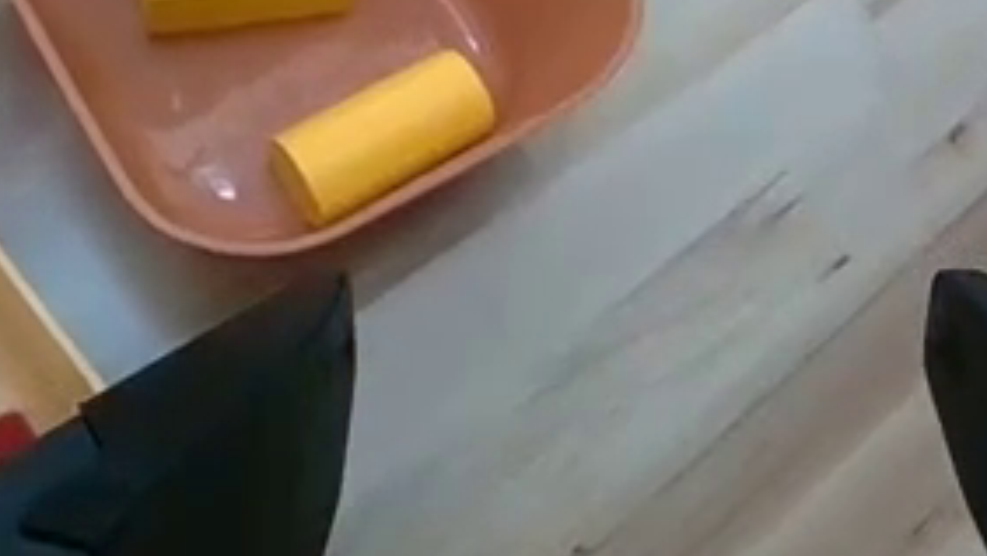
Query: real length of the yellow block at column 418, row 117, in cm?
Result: 6.3 cm.
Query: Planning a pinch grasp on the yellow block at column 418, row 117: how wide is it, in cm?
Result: 2.9 cm
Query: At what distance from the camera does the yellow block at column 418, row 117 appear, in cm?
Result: Around 32.4 cm.
